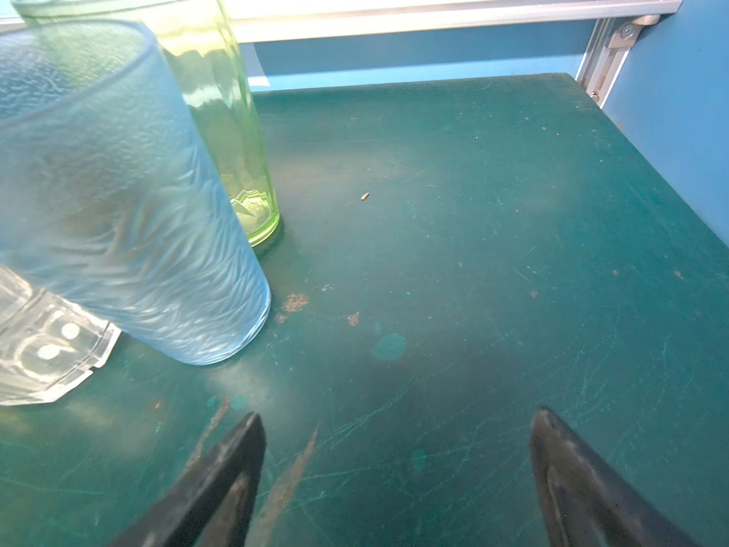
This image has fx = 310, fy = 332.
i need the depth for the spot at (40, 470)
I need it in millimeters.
169
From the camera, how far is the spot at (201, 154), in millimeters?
124
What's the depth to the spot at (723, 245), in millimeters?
195
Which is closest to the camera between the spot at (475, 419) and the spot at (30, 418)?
spot at (475, 419)
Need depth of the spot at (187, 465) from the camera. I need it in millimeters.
163
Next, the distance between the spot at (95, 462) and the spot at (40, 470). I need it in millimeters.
25
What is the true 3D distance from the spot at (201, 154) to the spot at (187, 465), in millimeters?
137
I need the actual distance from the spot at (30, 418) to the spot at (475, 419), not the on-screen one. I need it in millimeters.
233
